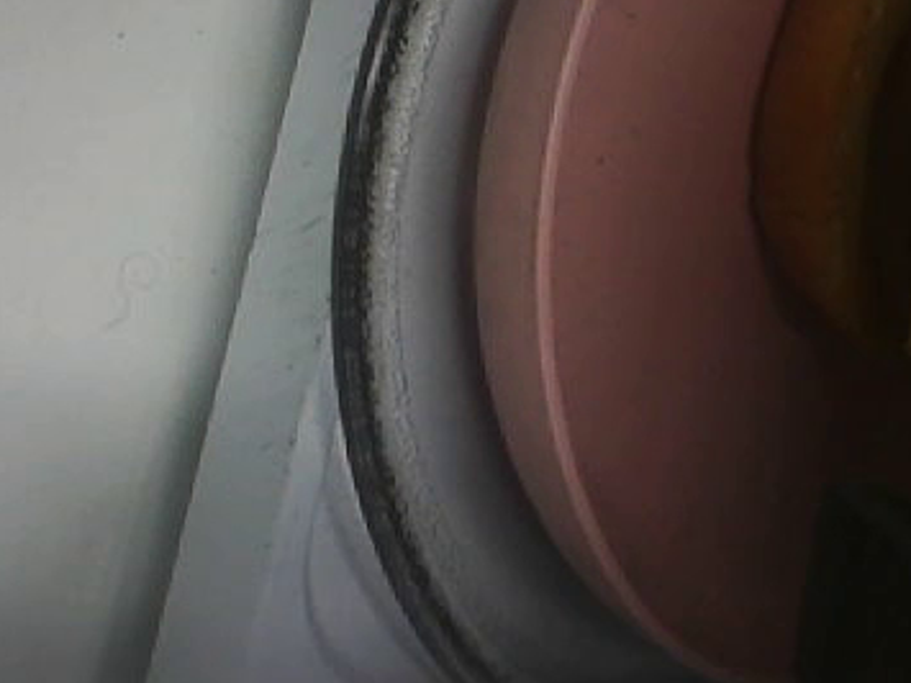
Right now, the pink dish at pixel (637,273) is 0.170 m from the gripper tips.
